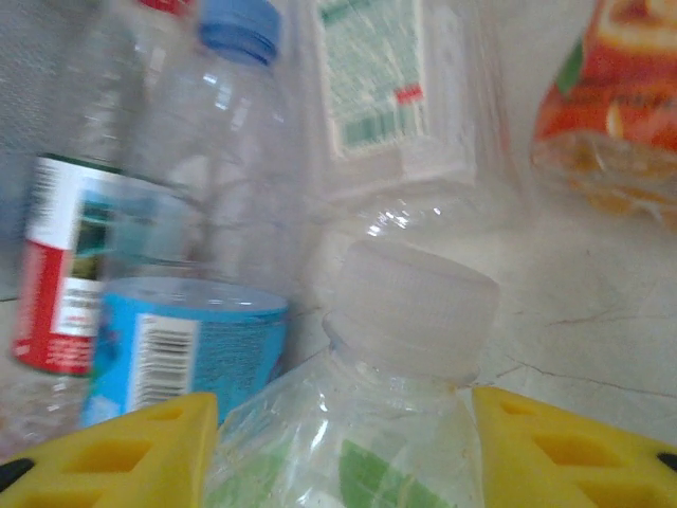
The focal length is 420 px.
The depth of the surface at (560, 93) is 0.093 m.
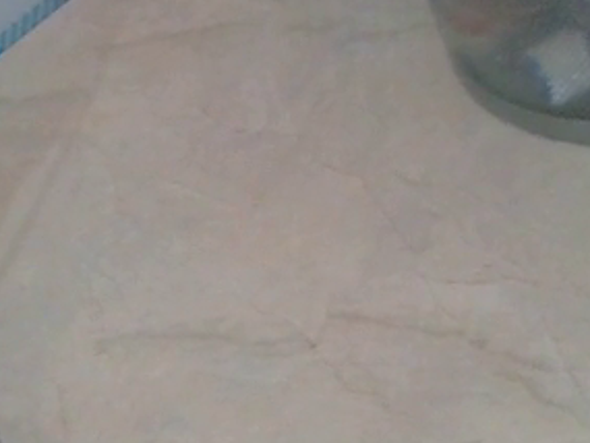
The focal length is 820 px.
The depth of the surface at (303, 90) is 0.498 m.
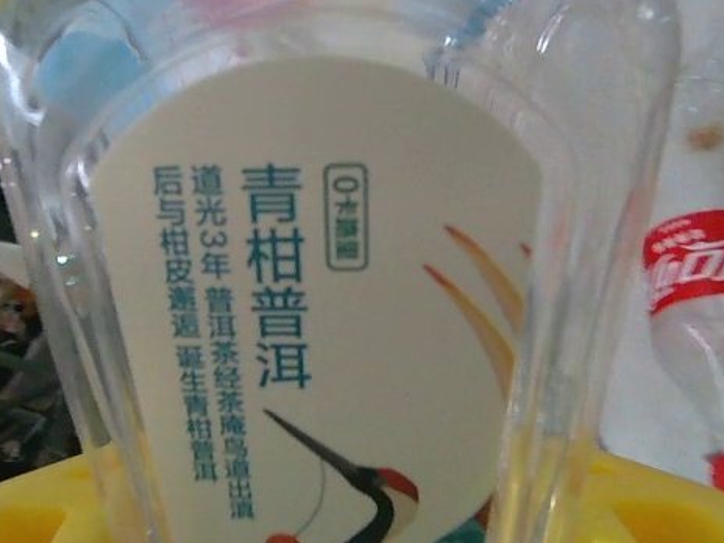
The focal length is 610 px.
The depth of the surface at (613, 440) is 0.351 m.
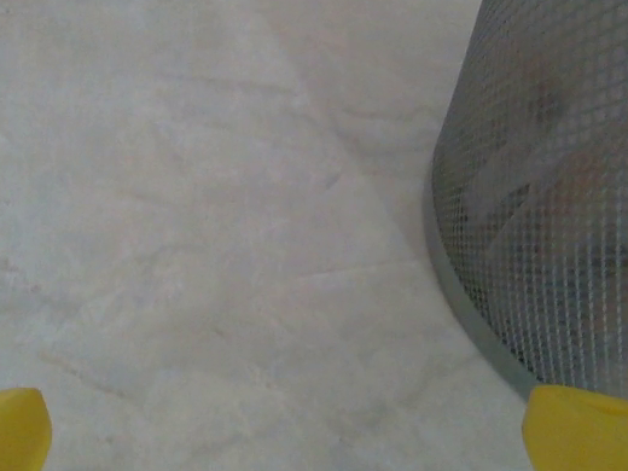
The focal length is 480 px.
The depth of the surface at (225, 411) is 0.163 m.
